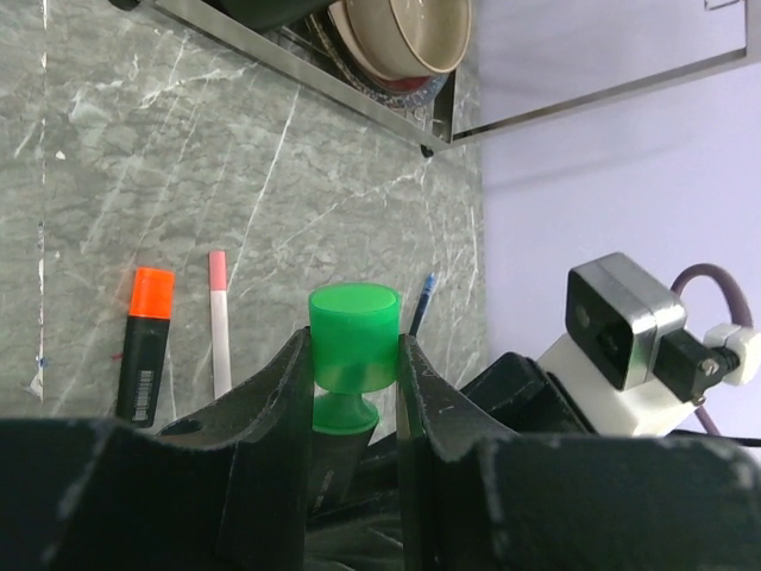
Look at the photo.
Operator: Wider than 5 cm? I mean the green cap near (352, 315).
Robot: no
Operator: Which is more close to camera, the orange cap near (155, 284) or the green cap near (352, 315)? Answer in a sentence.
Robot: Of the orange cap near (155, 284) and the green cap near (352, 315), the shallower in depth is the green cap.
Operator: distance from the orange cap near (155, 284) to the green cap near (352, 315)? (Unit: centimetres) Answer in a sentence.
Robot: The actual distance between the orange cap near (155, 284) and the green cap near (352, 315) is close to 23.1 cm.
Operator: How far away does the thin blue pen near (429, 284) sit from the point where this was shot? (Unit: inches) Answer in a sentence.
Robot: The z-distance from the camera to the thin blue pen near (429, 284) is 23.7 in.
